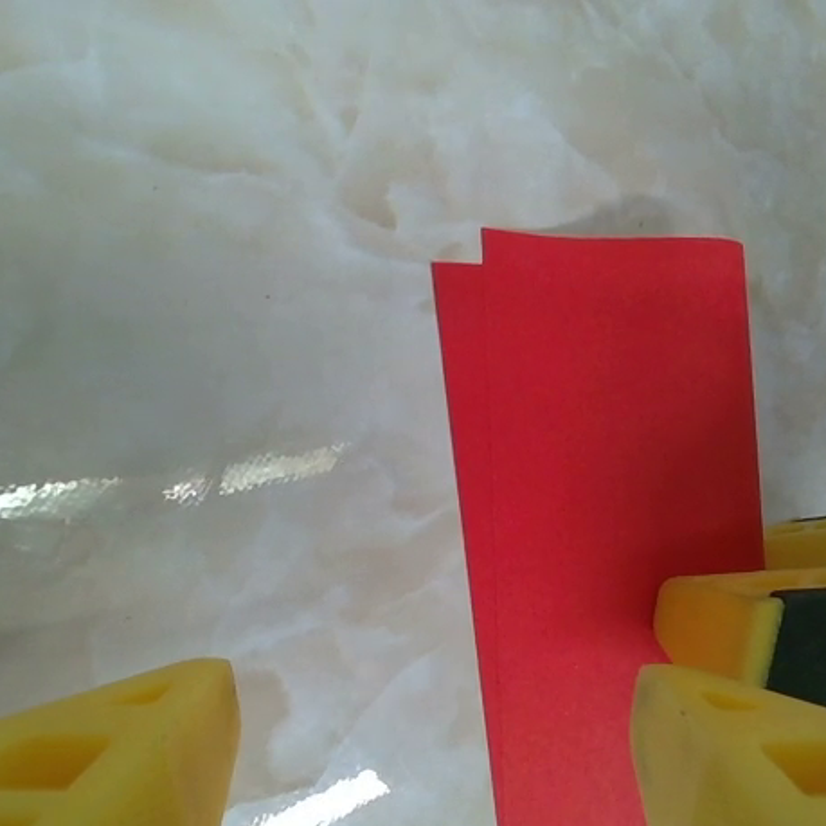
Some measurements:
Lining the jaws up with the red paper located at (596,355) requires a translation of four centimetres to the right and one centimetre up.
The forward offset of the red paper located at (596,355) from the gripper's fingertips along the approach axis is ten centimetres.
